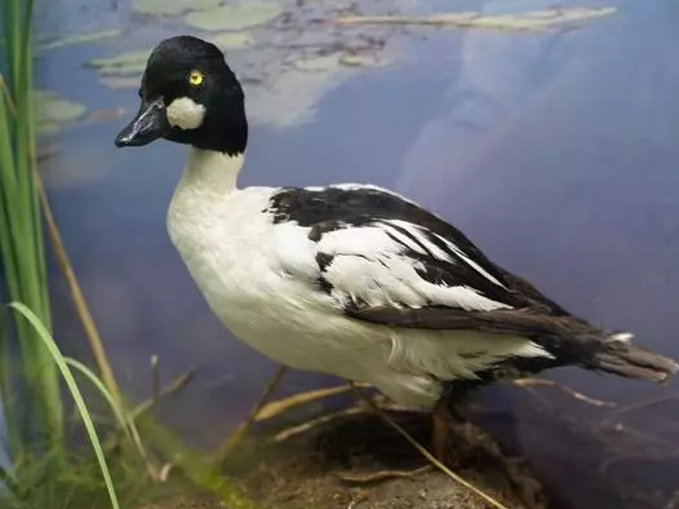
Q: Estimate the camera's range to the common goldeneye duck. (in m) Digits only.
A: 0.973
Q: I'd like the distance from the camera to the surface at (114, 87). (in m) Digits only.
A: 1.158
Q: Depth estimate for the surface at (529, 264), please. (in m) Digits only.
A: 1.125
Q: I'd like the distance from the camera to the surface at (17, 178). (in m) Digits only.
A: 1.116
Q: Quick check: how far is the common goldeneye duck at (349, 265) from the surface at (114, 87)? (in m) Digits only.
A: 0.308
Q: camera to the surface at (393, 44) distance pls
(in m) Digits only.
A: 1.134
Q: Now find how far the surface at (17, 178) is from the surface at (393, 44). (in m) Digits only.
A: 0.318
